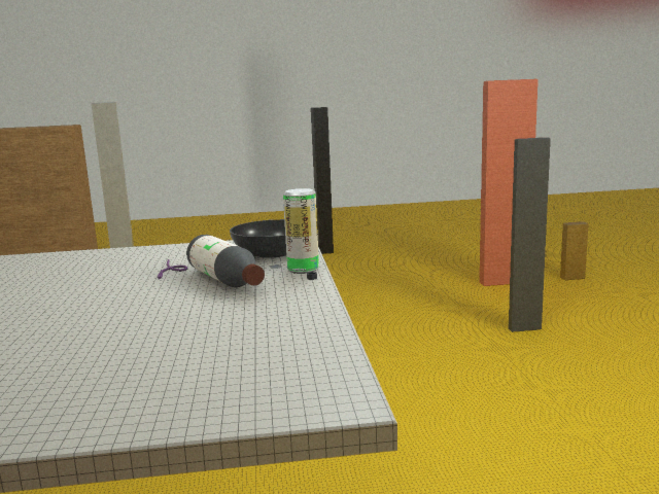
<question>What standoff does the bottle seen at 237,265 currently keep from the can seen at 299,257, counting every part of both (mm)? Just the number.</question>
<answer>68</answer>
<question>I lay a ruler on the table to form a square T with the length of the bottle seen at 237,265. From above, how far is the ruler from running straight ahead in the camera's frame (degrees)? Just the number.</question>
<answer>56</answer>
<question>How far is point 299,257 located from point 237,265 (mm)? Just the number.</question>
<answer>124</answer>
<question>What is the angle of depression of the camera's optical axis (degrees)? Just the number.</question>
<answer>14</answer>
